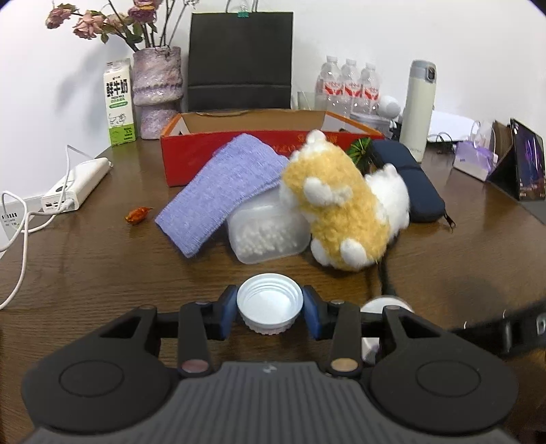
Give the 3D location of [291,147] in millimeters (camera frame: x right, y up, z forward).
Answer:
(27, 112, 334)

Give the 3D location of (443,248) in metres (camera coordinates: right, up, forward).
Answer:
(0.195, -0.021, 0.242)

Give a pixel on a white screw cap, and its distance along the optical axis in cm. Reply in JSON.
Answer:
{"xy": [270, 303], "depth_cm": 13.8}

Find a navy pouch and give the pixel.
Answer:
[409,181]

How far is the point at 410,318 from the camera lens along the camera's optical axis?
0.270 feet

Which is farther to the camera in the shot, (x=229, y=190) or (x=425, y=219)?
(x=425, y=219)

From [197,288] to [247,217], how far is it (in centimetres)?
6.7

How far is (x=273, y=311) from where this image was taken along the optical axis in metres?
0.13

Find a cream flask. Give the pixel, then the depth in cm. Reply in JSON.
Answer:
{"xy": [418, 106], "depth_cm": 43.7}

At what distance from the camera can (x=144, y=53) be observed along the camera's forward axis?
17.49 inches

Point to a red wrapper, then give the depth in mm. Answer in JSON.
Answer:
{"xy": [136, 215], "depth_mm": 250}

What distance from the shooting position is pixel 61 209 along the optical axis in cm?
25.1

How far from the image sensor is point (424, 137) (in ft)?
1.54

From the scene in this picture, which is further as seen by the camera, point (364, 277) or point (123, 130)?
point (123, 130)

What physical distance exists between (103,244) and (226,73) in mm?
502

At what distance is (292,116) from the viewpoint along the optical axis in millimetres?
532

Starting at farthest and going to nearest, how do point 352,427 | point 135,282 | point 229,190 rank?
point 229,190, point 135,282, point 352,427

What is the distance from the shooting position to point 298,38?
590 millimetres

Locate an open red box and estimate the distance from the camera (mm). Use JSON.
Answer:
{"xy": [205, 154], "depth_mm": 314}

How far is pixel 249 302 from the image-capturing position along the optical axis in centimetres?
13.8

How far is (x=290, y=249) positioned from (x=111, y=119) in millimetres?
621

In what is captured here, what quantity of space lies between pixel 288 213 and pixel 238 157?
94mm

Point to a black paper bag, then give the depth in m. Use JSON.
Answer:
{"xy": [241, 57], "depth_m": 0.514}
